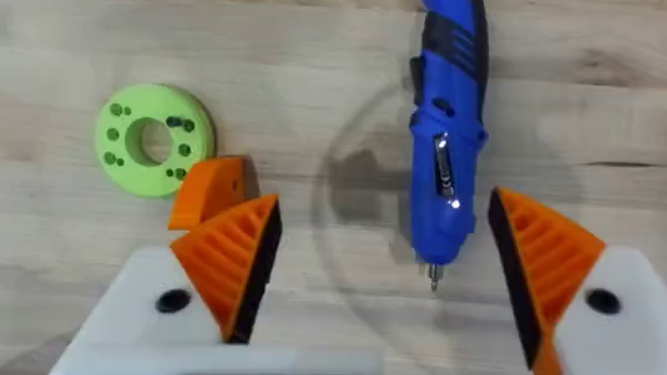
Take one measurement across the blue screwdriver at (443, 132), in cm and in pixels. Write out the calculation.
Actual span ≈ 5.4 cm
Edge pixels: (411, 132), (486, 134)
Span in the image = √((486 - 411)² + (134 - 132)²) = 75 px
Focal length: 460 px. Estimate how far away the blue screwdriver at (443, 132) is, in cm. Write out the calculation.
Distance from the camera = focal length · actual span / span in the image = 460 · 5.4 / 75 = 33.1 cm
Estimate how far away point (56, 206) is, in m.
0.382
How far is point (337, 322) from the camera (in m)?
0.380
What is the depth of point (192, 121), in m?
0.353
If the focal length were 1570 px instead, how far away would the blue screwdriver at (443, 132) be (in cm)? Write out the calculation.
Distance from the camera = focal length · actual span / span in the image = 1570 · 5.4 / 75 = 113.0 cm
